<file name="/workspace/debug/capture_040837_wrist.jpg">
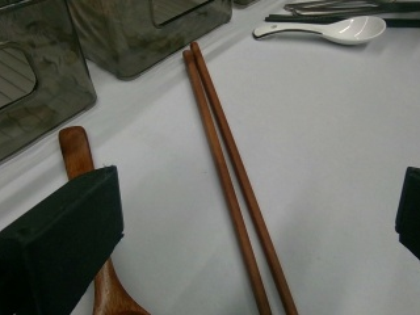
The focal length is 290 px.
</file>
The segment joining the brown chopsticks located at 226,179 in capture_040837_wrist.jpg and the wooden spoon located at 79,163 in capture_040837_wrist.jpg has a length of 3.4 inches.
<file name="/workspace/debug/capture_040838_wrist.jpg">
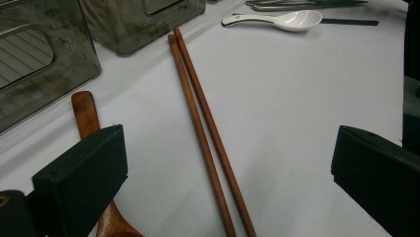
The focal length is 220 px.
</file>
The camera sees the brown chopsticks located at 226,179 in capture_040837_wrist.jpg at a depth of 6.8 inches.
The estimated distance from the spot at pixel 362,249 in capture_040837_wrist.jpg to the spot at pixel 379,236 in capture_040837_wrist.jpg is 0.6 inches.
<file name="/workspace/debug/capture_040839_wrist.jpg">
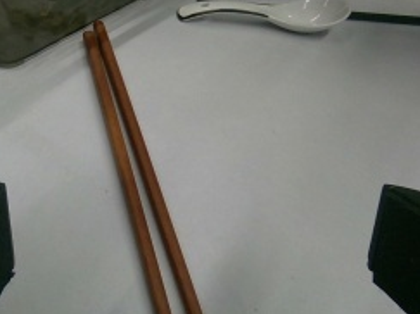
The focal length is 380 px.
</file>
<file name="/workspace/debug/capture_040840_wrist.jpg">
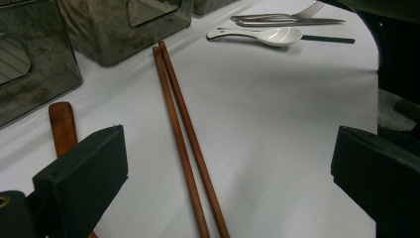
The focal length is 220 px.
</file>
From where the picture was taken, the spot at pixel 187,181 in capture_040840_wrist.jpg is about 6.0 inches away.
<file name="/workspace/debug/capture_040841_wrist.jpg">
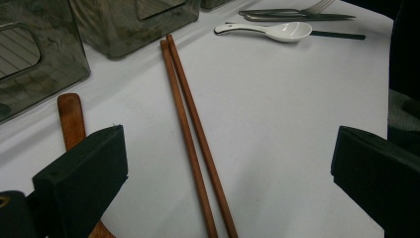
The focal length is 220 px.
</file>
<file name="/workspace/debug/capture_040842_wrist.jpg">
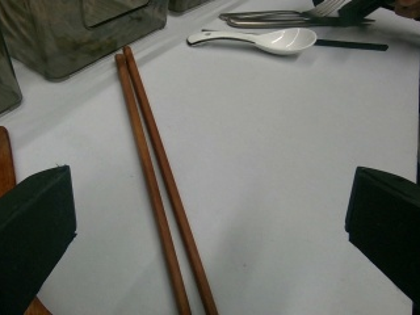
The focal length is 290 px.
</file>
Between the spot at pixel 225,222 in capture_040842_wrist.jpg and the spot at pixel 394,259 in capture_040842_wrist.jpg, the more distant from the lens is the spot at pixel 225,222 in capture_040842_wrist.jpg.
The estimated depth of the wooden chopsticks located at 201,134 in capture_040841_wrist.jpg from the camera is 6.9 inches.
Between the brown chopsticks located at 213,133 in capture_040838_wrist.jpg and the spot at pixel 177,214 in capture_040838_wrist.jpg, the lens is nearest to the spot at pixel 177,214 in capture_040838_wrist.jpg.
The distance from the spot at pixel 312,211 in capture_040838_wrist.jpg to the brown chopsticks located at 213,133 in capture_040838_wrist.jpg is 3.5 inches.
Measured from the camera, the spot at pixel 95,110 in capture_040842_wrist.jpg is 7.8 inches away.
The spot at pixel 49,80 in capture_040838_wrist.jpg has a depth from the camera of 6.4 inches.
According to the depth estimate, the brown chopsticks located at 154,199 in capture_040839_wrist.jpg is 6.7 inches from the camera.
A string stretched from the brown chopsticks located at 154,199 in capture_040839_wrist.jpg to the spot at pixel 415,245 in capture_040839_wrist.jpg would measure 4.4 inches.
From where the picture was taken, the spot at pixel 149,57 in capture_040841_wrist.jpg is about 9.1 inches away.
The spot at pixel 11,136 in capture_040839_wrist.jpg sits 6.9 inches from the camera.
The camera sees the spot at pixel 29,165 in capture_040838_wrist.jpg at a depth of 5.6 inches.
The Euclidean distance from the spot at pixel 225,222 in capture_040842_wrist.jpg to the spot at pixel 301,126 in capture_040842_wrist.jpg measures 4.6 inches.
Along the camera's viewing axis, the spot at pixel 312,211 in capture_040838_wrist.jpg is 5.7 inches out.
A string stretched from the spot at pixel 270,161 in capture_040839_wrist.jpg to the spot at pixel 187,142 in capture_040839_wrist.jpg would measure 1.8 inches.
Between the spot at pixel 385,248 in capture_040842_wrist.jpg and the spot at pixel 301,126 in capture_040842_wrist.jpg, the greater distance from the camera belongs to the spot at pixel 301,126 in capture_040842_wrist.jpg.
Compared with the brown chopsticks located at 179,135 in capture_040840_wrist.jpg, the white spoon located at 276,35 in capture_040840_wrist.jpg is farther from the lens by 5.1 inches.
